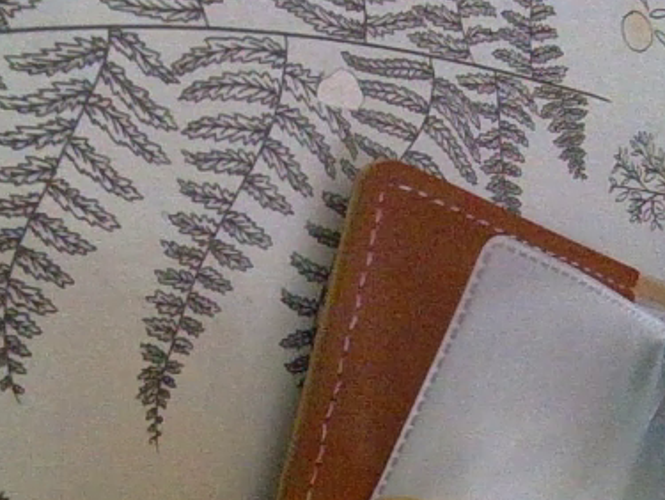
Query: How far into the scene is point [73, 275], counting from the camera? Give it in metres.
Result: 0.082
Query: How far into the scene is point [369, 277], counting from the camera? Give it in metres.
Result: 0.096
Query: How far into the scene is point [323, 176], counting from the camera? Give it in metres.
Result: 0.099
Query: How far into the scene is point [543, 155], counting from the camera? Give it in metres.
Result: 0.122
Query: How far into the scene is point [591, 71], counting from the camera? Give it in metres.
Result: 0.128
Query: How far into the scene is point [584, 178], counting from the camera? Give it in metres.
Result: 0.126
